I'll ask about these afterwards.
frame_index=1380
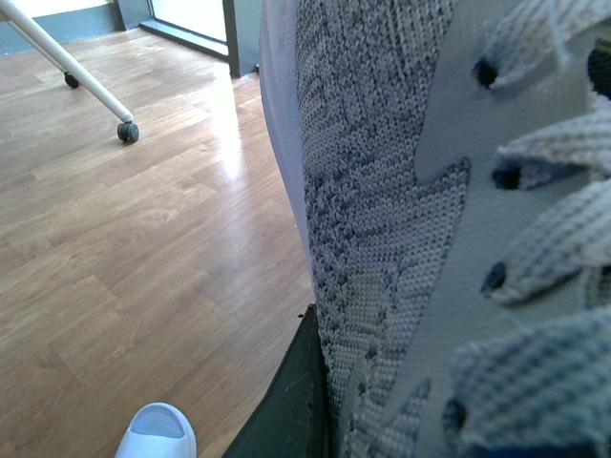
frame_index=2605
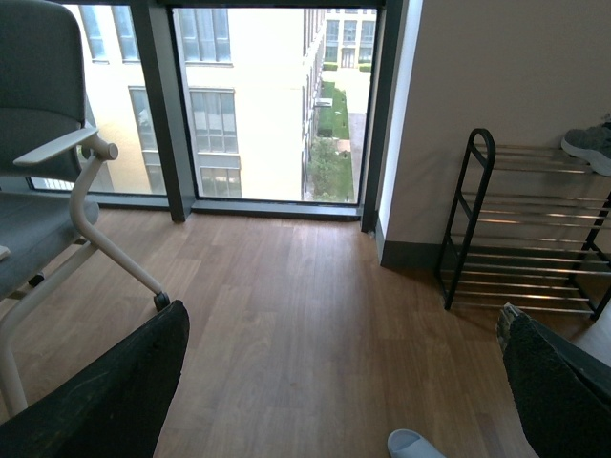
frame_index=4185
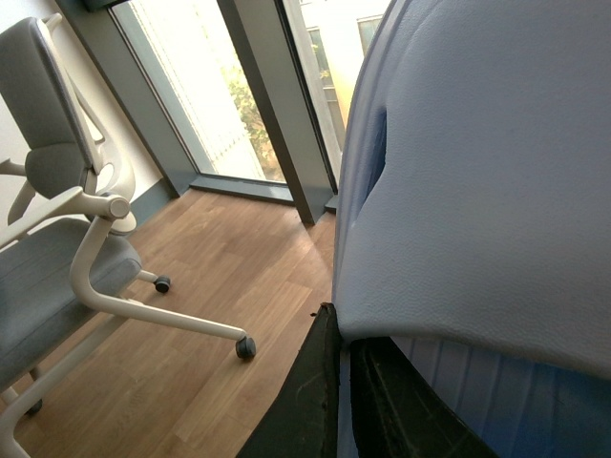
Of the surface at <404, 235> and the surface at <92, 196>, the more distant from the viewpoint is the surface at <92, 196>.
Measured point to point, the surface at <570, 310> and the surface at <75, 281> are 0.73 metres apart.
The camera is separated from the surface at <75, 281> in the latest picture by 0.64 metres.
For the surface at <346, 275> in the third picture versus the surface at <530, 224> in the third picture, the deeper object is the surface at <346, 275> in the third picture.
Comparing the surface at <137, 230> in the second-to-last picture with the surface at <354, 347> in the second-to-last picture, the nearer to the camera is the surface at <354, 347> in the second-to-last picture.
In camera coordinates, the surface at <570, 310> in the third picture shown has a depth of 0.06 metres.
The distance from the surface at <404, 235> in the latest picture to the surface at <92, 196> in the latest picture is 0.71 metres.
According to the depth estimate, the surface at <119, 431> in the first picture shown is 0.52 metres from the camera.
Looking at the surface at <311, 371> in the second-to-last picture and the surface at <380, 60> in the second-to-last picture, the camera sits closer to the surface at <311, 371> in the second-to-last picture.
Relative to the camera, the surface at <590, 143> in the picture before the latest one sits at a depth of 0.86 metres.
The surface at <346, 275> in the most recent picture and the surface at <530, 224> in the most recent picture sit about 0.04 metres from each other.
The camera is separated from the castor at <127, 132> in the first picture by 1.06 metres.
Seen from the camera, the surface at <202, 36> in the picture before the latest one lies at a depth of 1.37 metres.
